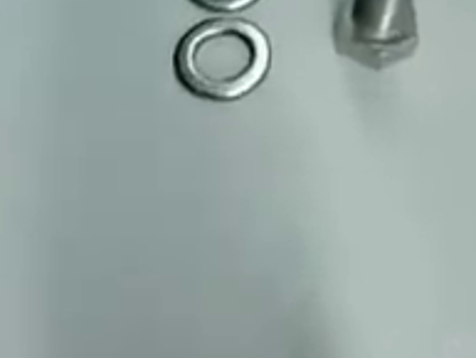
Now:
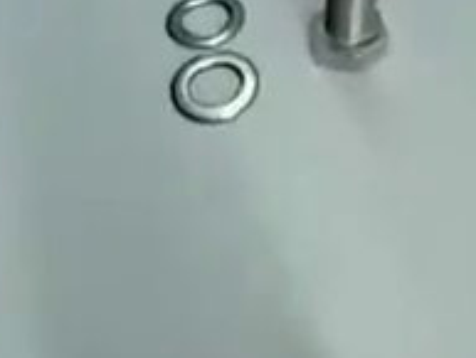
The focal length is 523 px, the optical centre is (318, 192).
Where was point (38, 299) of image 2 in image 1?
[11, 259]
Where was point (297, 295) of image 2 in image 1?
[270, 301]
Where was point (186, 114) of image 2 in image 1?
[187, 85]
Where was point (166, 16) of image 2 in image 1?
out of view
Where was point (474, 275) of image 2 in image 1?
[455, 312]
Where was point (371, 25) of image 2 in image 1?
[402, 23]
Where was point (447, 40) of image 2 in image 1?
out of view
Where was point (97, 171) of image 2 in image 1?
[87, 132]
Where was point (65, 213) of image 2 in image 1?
[49, 172]
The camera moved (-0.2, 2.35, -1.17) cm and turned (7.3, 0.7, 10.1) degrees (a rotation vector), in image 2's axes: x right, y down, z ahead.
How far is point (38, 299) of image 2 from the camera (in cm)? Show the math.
In image 1: (11, 259)
Lens distortion: too large to triangulate
Depth by eye ~ 16.3 cm
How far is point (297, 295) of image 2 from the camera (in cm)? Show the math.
In image 1: (270, 301)
Lens distortion: small
Without the rotation = (270, 301) rotated by (-7.3, -0.7, -10.1) degrees = (288, 380)
Disparity in y = 380 - 295 = 85 px
Pixels from centre = 380 - 192 = 188 px
Depth = (focal length * move down - pixels from centre * move ahead) / disparity = (523 * 2.35 - 188 * (-1.17)) / 85 = (1229.05 - (-219.96)) / 85 = 1449.01 / 85 = 17.0 cm
